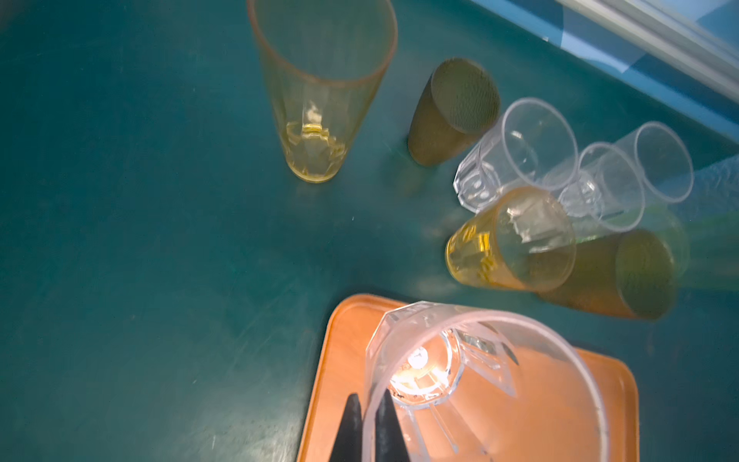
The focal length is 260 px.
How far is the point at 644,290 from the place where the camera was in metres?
0.23

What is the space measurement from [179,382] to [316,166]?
0.668 ft

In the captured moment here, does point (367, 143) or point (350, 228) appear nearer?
point (350, 228)

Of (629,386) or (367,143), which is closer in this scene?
(367,143)

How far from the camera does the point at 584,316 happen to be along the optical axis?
32.3 centimetres

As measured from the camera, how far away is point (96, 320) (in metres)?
0.20

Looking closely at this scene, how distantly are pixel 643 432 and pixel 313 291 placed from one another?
43.6 cm

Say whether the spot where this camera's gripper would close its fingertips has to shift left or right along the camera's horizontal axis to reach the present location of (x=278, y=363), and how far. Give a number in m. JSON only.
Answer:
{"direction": "left", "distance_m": 0.075}

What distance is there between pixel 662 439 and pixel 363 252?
439 millimetres

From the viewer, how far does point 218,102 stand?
0.839ft

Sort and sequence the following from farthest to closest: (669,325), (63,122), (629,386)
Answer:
(669,325) → (629,386) → (63,122)

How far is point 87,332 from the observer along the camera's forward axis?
0.20 meters

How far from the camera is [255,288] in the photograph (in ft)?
0.78

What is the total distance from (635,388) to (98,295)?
0.58 meters

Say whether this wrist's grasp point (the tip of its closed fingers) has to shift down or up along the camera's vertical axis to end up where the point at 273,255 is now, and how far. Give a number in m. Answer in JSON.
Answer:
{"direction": "up", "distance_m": 0.050}

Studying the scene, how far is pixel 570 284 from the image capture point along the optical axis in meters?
0.25

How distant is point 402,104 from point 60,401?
402 millimetres

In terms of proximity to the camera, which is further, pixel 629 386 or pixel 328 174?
pixel 629 386

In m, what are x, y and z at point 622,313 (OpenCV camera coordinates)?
(0.222, 0.046, 0.221)

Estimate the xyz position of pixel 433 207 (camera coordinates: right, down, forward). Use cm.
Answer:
(7.9, -4.9, 29.6)

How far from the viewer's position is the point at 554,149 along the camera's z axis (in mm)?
252

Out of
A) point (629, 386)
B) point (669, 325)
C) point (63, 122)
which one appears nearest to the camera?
point (63, 122)

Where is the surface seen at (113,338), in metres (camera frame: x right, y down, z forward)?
(-0.201, 0.062, 0.206)

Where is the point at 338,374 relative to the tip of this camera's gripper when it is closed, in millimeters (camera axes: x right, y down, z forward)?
(-22, 51, 143)

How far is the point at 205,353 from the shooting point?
8.63 inches

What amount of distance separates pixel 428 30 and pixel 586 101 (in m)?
0.26

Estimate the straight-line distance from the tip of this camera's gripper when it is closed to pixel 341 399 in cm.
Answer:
15.9
